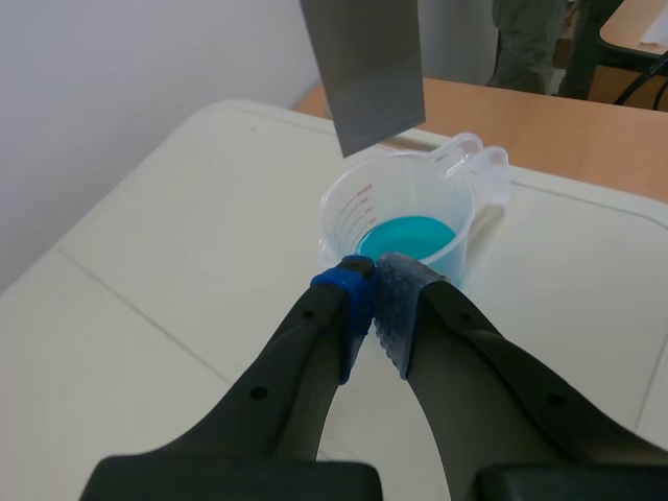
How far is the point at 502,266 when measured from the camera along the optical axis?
29.8 centimetres

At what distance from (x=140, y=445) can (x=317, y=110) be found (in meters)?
0.73

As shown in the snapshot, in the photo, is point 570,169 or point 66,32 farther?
point 570,169

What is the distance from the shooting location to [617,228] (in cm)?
29.0

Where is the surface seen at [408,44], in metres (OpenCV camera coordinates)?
(0.030, -0.090, 0.170)

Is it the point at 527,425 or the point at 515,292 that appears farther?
the point at 515,292

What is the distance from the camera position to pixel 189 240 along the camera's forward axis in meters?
0.40

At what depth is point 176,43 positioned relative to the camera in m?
0.62

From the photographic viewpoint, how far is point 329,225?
26.2 cm

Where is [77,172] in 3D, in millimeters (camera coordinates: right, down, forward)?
(-365, -121, 571)

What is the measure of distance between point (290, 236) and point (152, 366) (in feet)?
0.52

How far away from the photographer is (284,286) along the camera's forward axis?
34.3cm

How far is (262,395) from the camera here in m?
0.07

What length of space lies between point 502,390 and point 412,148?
14.08 inches

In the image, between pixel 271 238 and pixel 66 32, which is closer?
pixel 271 238

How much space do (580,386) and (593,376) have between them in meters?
0.01

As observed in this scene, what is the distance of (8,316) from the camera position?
0.41 metres
